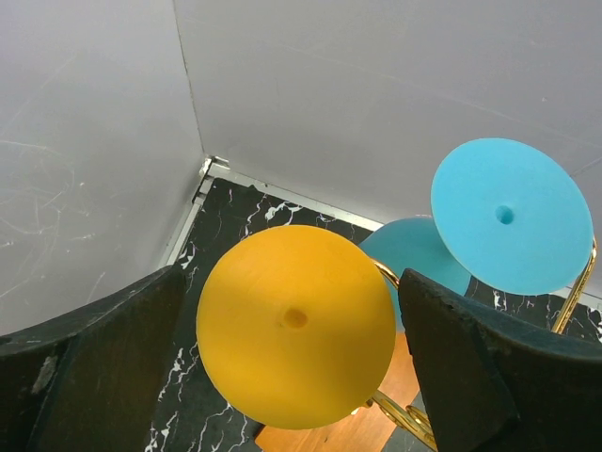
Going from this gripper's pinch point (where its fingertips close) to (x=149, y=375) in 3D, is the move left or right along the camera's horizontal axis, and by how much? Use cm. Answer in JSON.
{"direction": "left", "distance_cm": 4.2}

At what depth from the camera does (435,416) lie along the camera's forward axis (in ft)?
0.34

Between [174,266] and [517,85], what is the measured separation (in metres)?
0.42

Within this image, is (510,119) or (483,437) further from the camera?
(510,119)

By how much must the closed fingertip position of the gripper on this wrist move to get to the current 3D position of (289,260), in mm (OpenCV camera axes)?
(0, -7, -13)

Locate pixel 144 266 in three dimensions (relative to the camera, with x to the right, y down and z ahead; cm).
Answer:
(-18.4, 4.6, 45.1)

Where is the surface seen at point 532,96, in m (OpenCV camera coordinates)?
(0.197, -0.109, 0.301)

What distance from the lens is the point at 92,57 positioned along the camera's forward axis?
0.24 meters

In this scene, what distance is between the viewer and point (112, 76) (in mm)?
263

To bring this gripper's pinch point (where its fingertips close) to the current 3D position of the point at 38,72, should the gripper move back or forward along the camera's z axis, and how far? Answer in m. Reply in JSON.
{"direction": "forward", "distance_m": 0.049}

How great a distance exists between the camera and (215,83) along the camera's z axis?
393 mm

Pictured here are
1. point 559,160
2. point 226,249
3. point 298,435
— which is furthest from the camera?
point 226,249

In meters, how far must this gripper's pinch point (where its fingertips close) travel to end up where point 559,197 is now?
0.13

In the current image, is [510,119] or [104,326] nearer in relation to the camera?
[104,326]

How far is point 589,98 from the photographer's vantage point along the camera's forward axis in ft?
0.95

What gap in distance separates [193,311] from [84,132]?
270 mm

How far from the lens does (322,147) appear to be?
1.442 feet

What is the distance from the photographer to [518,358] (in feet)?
0.21

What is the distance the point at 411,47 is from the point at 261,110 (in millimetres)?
177

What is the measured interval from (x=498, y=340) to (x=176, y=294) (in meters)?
0.10

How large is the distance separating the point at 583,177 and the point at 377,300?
0.36m

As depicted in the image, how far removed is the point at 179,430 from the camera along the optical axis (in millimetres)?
418

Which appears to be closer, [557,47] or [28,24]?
[28,24]

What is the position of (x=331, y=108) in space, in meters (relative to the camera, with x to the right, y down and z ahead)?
(0.038, -0.123, 0.379)

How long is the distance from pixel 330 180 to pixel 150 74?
0.26 meters

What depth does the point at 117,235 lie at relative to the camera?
35.5 cm

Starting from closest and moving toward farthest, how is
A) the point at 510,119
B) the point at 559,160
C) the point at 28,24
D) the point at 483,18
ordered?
the point at 28,24 → the point at 483,18 → the point at 510,119 → the point at 559,160
